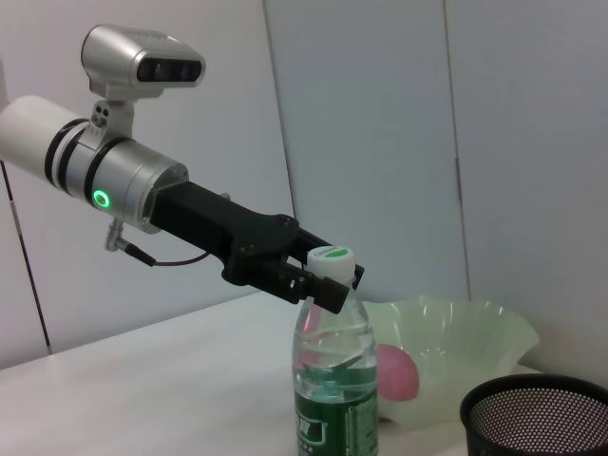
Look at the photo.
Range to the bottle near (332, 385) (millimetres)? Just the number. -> 386
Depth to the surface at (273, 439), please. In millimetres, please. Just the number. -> 505
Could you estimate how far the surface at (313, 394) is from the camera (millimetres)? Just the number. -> 386
